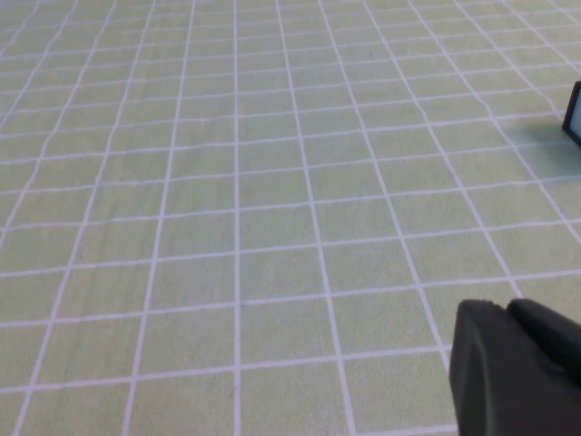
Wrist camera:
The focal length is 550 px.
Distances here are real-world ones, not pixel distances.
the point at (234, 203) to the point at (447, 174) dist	14.1 centimeters.
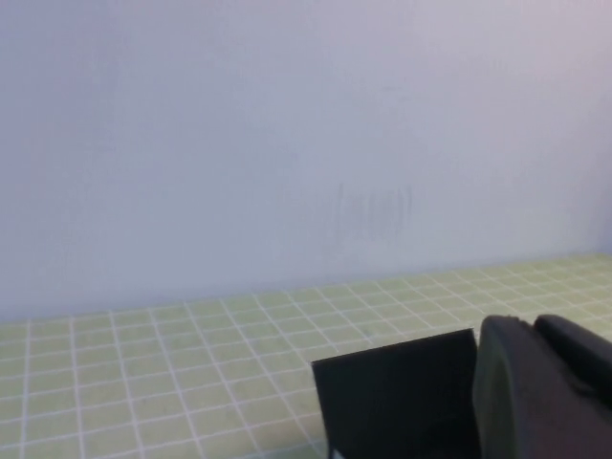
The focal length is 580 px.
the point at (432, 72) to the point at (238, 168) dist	29.4 centimeters.
